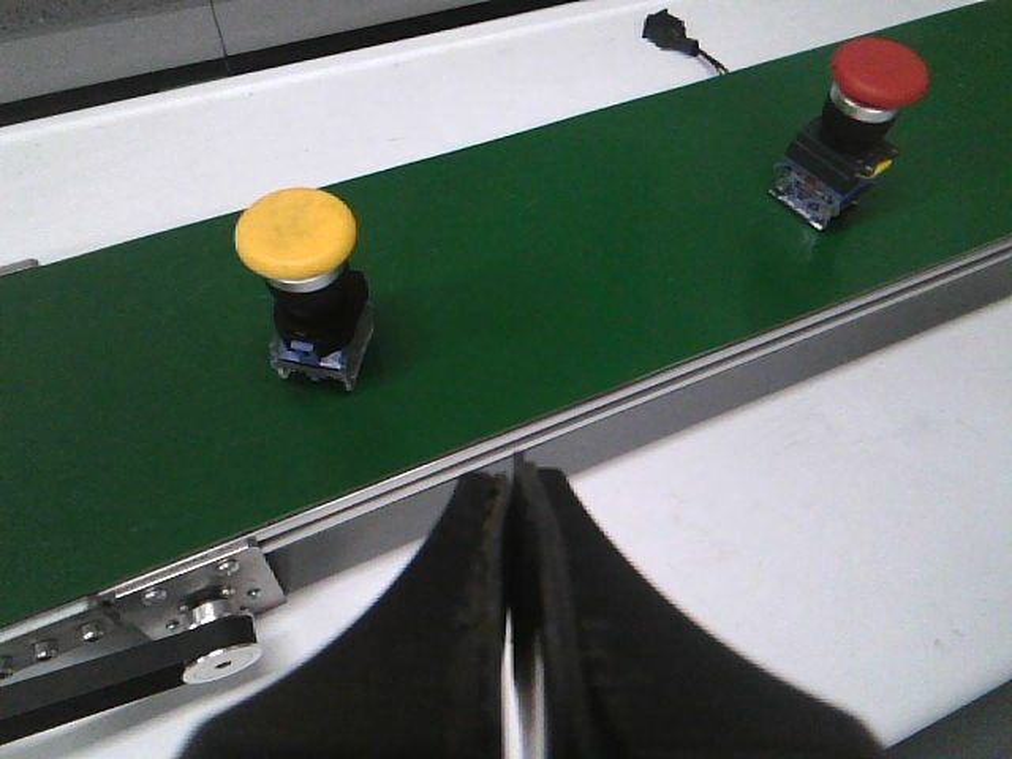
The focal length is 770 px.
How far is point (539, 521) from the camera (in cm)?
10.1
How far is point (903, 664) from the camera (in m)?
0.32
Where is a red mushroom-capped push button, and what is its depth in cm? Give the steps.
Pixel: (876, 71)
Edge pixels: (834, 73), (927, 73)
Apparent size = 927 - 834 = 93 px
Actual size ≈ 3.4 cm
Distance = focal length × actual size / apparent size = 770 × 3.4 / 93 = 28.2 cm
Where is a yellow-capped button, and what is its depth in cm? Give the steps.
Pixel: (296, 233)
Edge pixels: (236, 234), (356, 234)
Apparent size = 356 - 236 = 120 px
Actual size ≈ 3.7 cm
Distance = focal length × actual size / apparent size = 770 × 3.7 / 120 = 23.7 cm
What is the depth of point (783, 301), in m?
0.33
